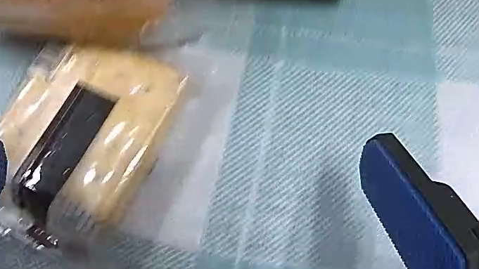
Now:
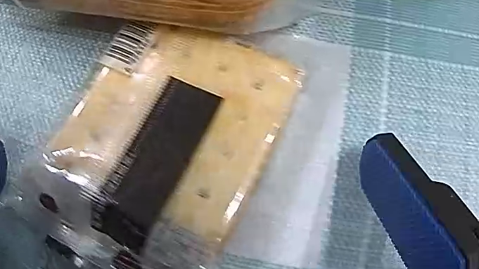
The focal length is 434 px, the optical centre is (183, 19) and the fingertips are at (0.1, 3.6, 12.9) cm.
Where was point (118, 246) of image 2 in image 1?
[34, 221]
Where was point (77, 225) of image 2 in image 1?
[6, 204]
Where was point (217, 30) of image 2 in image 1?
[116, 44]
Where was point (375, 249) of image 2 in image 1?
[255, 236]
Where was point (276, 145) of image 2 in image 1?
[160, 140]
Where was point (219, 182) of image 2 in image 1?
[107, 170]
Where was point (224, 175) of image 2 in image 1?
[112, 165]
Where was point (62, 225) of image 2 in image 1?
out of view
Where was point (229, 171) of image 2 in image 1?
[116, 161]
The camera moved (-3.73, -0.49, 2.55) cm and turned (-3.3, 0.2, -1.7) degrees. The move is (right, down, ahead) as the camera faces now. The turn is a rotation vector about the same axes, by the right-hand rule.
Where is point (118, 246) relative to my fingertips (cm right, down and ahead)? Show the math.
In image 1: (34, 221)
Lens distortion: too large to triangulate
Estimated depth ≈ 11.4 cm
Right of the camera ≈ -1.9 cm
Down from the camera ≈ 6.7 cm
From the fingertips = (right, down, depth) - fingertips = (-1.9, 6.7, 11.4) - (0.1, 3.6, 12.9) = (-2.0, 3.1, -1.5) cm
Between the fingers? no
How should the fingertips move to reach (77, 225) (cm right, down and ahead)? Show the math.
In image 1: (6, 204)
Lens distortion: too large to triangulate
Estimated depth ≈ 11.9 cm
Right of the camera ≈ -3.2 cm
Down from the camera ≈ 6.3 cm
From the fingertips = (right, down, depth) - fingertips = (-3.2, 6.3, 11.9) - (0.1, 3.6, 12.9) = (-3.3, 2.7, -1.0) cm
Between the fingers? no
